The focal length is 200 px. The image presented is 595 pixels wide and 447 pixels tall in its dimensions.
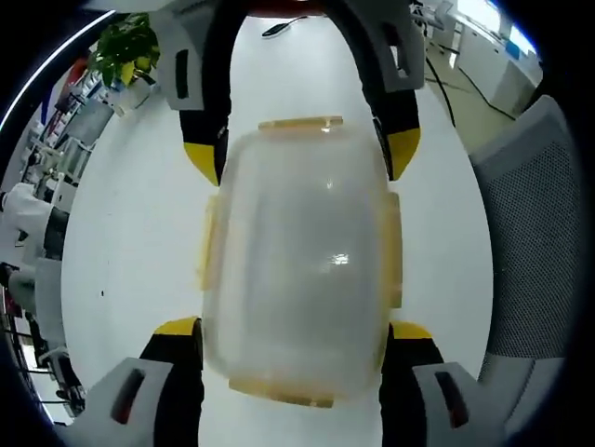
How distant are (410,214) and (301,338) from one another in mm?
146

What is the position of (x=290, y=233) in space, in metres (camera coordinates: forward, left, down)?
(0.143, 0.003, 0.002)

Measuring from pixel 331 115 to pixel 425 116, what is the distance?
0.134 m

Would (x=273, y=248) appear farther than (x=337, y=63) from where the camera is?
No

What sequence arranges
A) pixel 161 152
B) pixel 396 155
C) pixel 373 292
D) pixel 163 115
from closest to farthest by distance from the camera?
1. pixel 396 155
2. pixel 373 292
3. pixel 161 152
4. pixel 163 115

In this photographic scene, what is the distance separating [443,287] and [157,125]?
22.40 inches

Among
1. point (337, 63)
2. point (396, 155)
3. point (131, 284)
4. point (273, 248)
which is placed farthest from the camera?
point (337, 63)

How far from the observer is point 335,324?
0.119 m

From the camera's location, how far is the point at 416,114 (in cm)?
7.0

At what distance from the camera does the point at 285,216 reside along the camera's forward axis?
5.80 inches

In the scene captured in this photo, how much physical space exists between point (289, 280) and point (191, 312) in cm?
13.7

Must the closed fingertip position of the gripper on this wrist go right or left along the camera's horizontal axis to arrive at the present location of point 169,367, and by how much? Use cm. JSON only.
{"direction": "left", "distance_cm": 4.4}

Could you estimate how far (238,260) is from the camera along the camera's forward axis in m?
0.145

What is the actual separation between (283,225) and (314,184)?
40 millimetres

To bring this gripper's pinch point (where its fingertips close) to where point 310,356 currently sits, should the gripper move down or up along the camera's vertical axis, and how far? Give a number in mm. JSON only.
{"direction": "down", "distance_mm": 36}

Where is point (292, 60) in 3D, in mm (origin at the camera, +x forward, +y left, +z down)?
(275, 5, -325)

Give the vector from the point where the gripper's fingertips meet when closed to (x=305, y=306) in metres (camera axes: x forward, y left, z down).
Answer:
(0.002, -0.010, 0.001)

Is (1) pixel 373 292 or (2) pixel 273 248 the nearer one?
(1) pixel 373 292

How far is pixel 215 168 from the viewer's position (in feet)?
0.363

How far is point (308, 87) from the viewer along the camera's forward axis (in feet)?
0.790

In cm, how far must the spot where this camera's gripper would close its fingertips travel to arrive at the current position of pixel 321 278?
2.7

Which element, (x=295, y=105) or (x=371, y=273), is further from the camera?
(x=295, y=105)

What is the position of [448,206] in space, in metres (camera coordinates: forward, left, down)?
(0.158, -0.160, -0.025)

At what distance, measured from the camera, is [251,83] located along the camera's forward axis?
0.274 m

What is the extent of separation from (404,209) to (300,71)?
28.6 centimetres

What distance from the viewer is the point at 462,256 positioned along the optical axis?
0.142 meters

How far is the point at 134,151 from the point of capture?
0.320 metres
